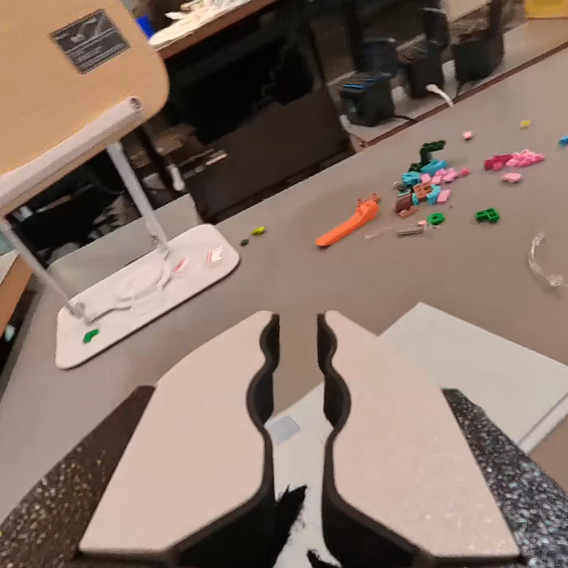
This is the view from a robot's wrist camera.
Taking depth into account, the surface at x=460, y=14 and the surface at x=378, y=31 are 70 cm apart.
The surface at x=13, y=219 lies at a distance from the surface at x=176, y=122 of about 98 cm.
The surface at x=13, y=219 lies at roughly 223 cm from the camera.
The surface at x=460, y=14 is at a depth of 399 cm.
